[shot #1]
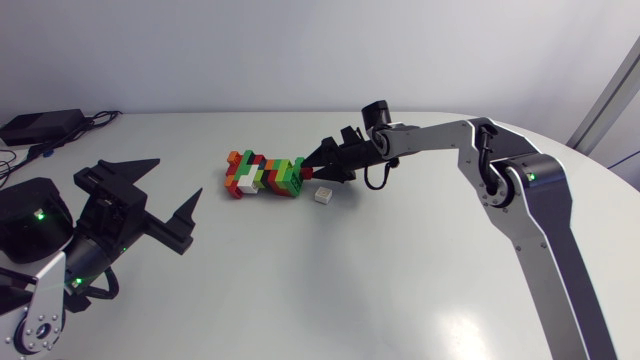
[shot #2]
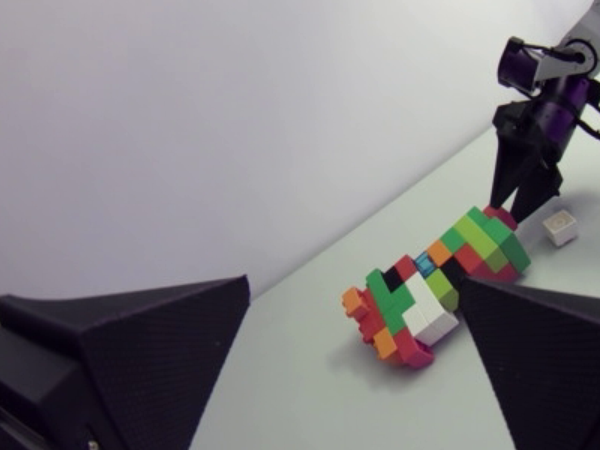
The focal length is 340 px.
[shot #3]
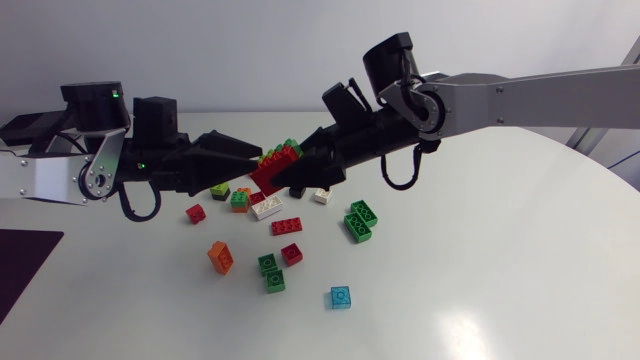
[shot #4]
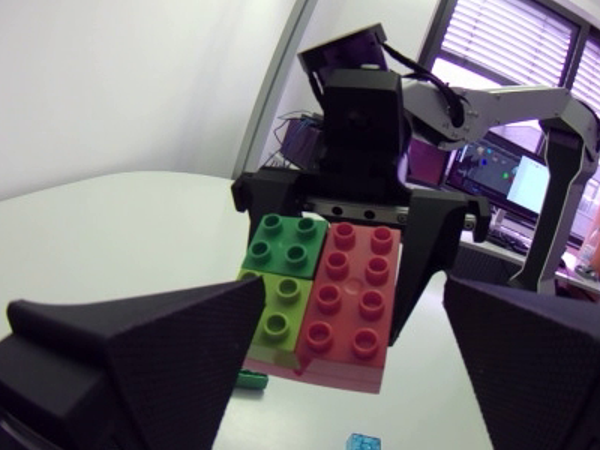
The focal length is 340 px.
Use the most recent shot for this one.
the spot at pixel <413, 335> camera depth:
53.9 centimetres
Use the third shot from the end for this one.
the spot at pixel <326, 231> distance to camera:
72.6 centimetres
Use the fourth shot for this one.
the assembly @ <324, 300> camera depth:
12.5 centimetres
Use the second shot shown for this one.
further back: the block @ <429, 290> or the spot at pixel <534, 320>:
the block @ <429, 290>
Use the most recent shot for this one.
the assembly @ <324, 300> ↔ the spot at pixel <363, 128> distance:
10.9 centimetres
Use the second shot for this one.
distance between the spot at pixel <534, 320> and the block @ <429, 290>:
26.8 centimetres
